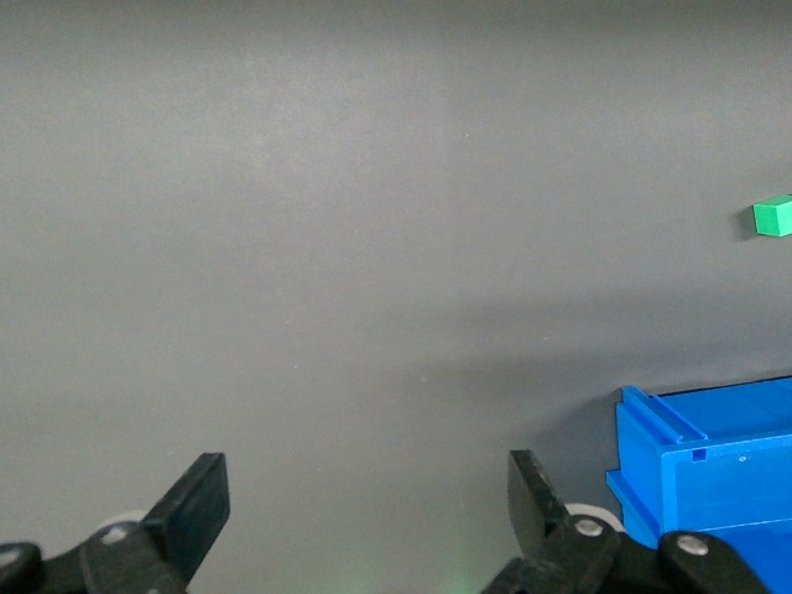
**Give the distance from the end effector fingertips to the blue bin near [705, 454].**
around 428 mm

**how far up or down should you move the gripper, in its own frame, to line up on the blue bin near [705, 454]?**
down by 109 mm

